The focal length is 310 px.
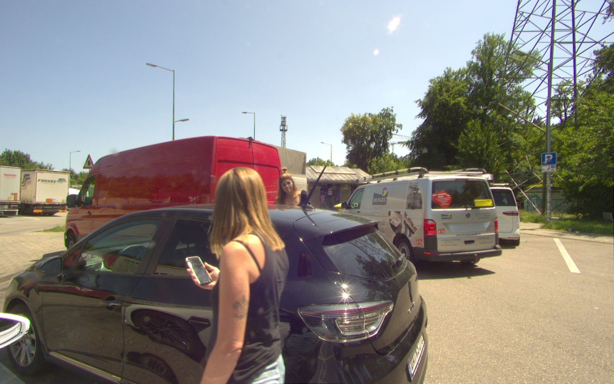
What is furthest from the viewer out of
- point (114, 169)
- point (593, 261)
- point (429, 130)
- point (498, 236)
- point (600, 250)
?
point (429, 130)

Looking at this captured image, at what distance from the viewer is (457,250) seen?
6029 millimetres

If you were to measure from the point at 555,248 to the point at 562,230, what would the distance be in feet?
20.8

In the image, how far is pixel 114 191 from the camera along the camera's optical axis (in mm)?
6737

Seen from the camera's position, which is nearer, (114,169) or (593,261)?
(114,169)

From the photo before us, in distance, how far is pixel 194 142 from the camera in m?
5.24

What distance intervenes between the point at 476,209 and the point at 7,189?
32.9m

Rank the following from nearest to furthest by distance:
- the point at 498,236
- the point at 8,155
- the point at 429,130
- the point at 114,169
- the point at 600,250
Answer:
the point at 498,236 < the point at 114,169 < the point at 600,250 < the point at 429,130 < the point at 8,155

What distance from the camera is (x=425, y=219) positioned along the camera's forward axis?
20.2 ft

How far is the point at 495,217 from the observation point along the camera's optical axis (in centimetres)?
632

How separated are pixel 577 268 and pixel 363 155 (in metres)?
58.3

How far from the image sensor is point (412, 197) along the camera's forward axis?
6.65 meters

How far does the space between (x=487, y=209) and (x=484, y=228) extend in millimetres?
363

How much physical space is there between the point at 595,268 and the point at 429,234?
4.13 metres

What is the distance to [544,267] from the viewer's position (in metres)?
7.00

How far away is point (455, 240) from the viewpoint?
6003 mm

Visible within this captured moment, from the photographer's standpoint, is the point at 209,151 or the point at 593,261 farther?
the point at 593,261

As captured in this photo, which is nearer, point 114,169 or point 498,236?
point 498,236

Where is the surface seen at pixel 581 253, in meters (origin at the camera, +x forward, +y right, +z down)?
(8.75, 7.64, 1.50)

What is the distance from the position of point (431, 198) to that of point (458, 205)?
144 cm

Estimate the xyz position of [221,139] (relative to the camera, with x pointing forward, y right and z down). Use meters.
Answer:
(5.09, -1.39, -0.91)

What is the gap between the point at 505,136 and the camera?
1912 inches

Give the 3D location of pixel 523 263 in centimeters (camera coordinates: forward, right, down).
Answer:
(739, 509, 149)
